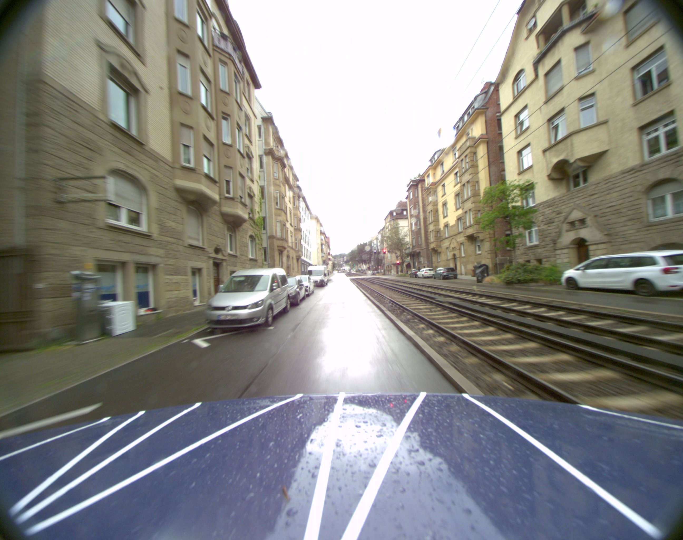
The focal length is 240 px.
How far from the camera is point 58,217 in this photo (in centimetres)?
585

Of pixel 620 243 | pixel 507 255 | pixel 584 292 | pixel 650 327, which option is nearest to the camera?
pixel 650 327

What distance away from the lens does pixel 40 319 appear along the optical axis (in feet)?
17.9

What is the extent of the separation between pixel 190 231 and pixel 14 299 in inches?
253

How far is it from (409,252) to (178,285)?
147ft

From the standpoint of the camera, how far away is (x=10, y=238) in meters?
5.53

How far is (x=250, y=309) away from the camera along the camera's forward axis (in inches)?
256

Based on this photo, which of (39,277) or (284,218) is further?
(284,218)

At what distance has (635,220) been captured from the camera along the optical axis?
13044mm

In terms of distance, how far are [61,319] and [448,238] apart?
38127 mm

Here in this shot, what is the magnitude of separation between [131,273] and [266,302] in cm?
482

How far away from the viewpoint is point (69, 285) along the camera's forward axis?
5762mm

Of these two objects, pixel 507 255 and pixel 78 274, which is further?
pixel 507 255

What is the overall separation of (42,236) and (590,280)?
1910 centimetres

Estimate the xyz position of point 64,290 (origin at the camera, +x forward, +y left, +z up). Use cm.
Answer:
(590, 685, -44)

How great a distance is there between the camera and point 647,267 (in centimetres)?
890

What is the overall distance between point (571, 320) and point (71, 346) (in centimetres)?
1298

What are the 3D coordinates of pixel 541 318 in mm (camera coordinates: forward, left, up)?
(6506, -5395, -1233)

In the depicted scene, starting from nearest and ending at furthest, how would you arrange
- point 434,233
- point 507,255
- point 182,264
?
1. point 182,264
2. point 507,255
3. point 434,233

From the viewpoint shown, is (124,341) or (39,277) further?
(124,341)

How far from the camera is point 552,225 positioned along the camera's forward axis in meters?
18.2

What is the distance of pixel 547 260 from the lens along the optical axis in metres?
18.9

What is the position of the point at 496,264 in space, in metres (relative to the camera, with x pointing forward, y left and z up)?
(25.72, -16.52, 0.85)
